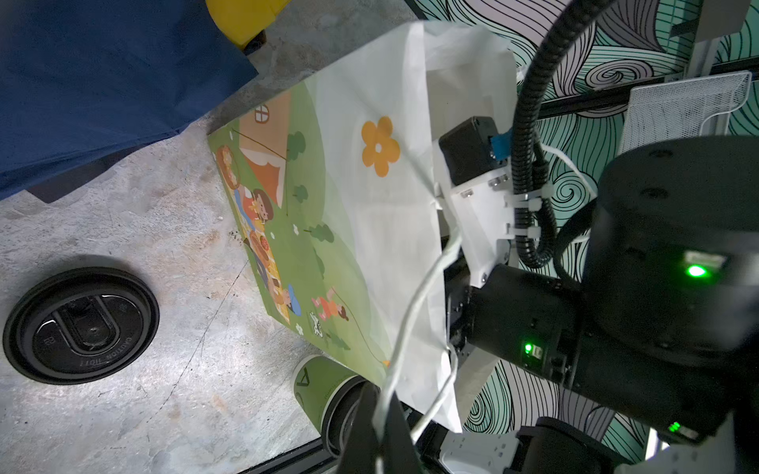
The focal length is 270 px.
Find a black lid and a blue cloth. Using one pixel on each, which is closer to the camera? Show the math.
Black lid: at (83, 323), depth ≈ 21.6 cm
Blue cloth: at (114, 71), depth ≈ 18.7 cm
Comparison: 18.7 < 21.6
Closer: blue cloth
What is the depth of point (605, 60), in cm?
57.9
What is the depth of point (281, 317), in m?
0.30
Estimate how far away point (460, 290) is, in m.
0.16
